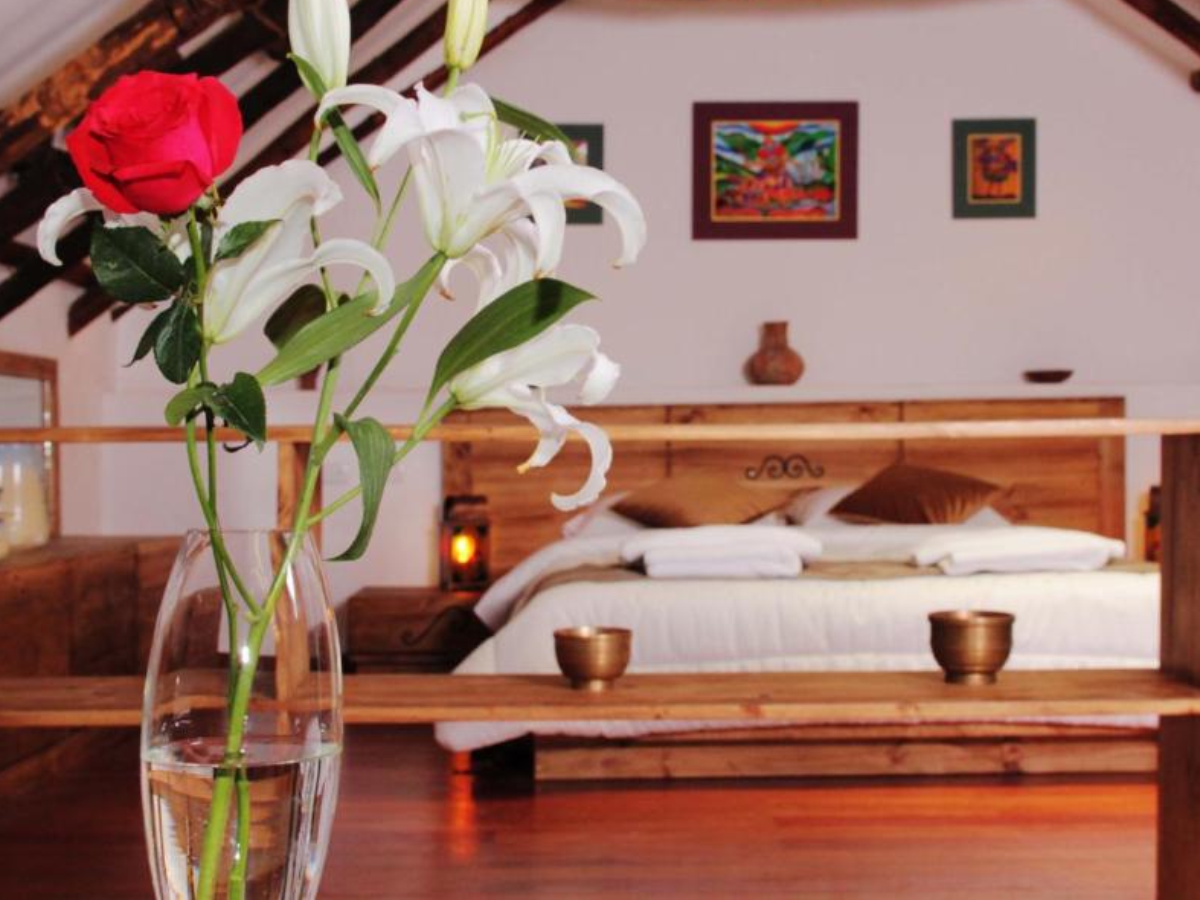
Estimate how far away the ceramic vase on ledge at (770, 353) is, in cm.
624.2
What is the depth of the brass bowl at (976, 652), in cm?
209.6
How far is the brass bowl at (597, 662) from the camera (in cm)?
204.3
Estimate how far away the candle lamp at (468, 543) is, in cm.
587.9
